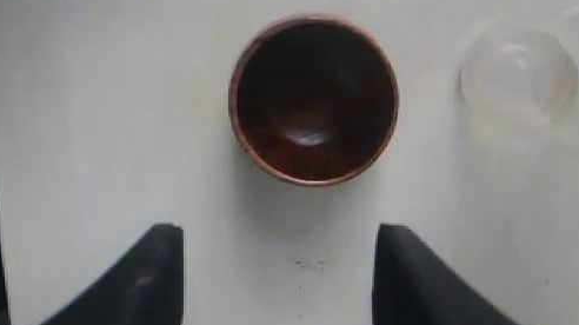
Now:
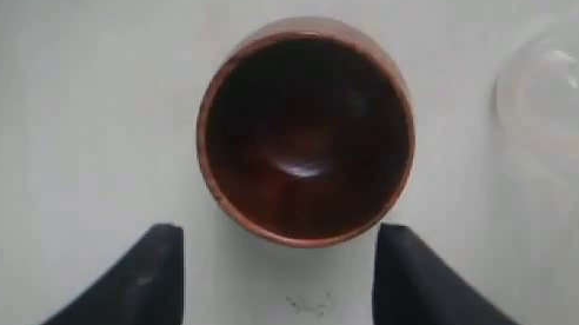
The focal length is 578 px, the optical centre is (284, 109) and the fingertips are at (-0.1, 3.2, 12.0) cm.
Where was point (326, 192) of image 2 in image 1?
[328, 153]
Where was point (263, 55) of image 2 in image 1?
[281, 37]
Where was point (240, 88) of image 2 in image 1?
[263, 65]
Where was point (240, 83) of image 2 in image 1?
[263, 60]
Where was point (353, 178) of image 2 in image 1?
[347, 141]
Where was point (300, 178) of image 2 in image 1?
[307, 146]
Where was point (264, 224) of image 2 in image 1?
[282, 170]
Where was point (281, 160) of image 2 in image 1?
[292, 132]
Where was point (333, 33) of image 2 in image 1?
[335, 18]
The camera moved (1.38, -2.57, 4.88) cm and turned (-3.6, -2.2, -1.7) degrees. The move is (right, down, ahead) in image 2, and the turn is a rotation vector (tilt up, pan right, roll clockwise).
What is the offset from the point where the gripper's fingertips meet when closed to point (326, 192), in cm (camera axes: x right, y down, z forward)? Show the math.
Match in image 1: (328, 153)
Lens distortion: small
Without the rotation = (328, 153) rotated by (3.6, 2.2, 1.7) degrees = (349, 118)
Disparity in y = 118 - 192 = -74 px
Pixels from centre = 118 - 109 = 9 px
Depth = (focal length × move down - pixels from centre × move ahead) / disparity = (578 × (-2.57) - 9 × 4.88) / (-74) = (-1485.46 - 43.92) / (-74) = -1529.38 / (-74) = 20.7 cm
Right of the camera = (x - centre x) × depth / focal length = (326 - 284) × 20.7 / 578 = 1.5 cm
Down from the camera = (y - centre y) × depth / focal length = (192 - 109) × 20.7 / 578 = 3.0 cm
From the fingertips = (right, down, depth) - fingertips = (1.5, 3.0, 20.7) - (-0.1, 3.2, 12.0) = (1.6, -0.2, 8.7) cm
Between the fingers? no
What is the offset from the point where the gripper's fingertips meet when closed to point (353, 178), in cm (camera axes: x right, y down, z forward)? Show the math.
Match in image 1: (347, 141)
Lens distortion: small
Without the rotation = (347, 141) rotated by (3.6, 2.2, 1.7) degrees = (369, 107)
Disparity in y = 107 - 178 = -71 px
Pixels from centre = 107 - 109 = -2 px
Depth = (focal length × move down - pixels from centre × move ahead) / disparity = (578 × (-2.57) - (-2) × 4.88) / (-71) = (-1485.46 - (-9.76)) / (-71) = -1475.7 / (-71) = 20.8 cm
Right of the camera = (x - centre x) × depth / focal length = (353 - 284) × 20.8 / 578 = 2.5 cm
Down from the camera = (y - centre y) × depth / focal length = (178 - 109) × 20.8 / 578 = 2.5 cm
From the fingertips = (right, down, depth) - fingertips = (2.5, 2.5, 20.8) - (-0.1, 3.2, 12.0) = (2.6, -0.7, 8.8) cm
Between the fingers? no
